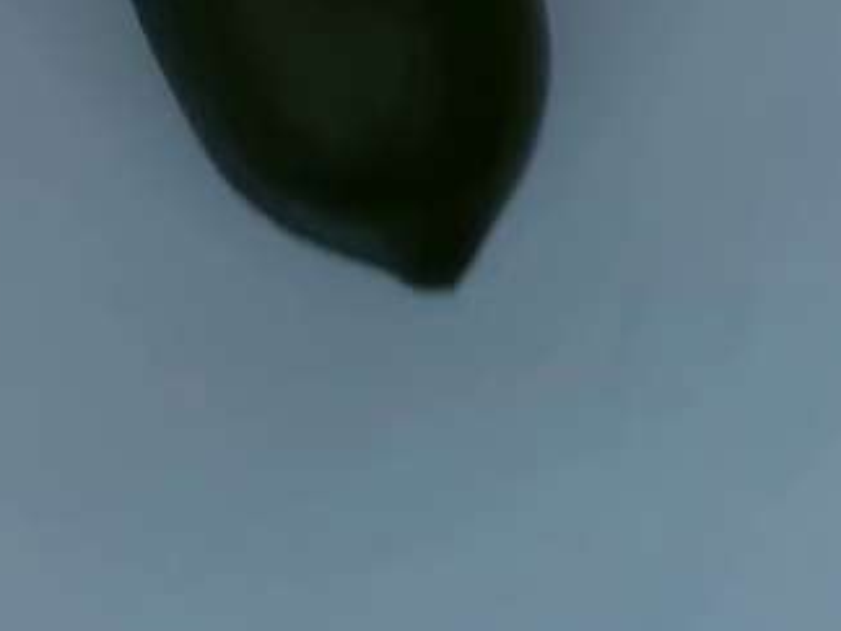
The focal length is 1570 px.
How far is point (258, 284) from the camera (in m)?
0.278
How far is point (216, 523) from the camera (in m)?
0.285
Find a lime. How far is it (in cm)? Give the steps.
Pixel: (330, 61)
Endpoints: (167, 79), (548, 79)
Size in the image = 548 - 167 = 381 px
Physical size ≈ 5.9 cm
Depth = focal length × physical size / size in the image = 1570 × 5.9 / 381 = 24.3 cm
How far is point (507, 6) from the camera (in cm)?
23.8
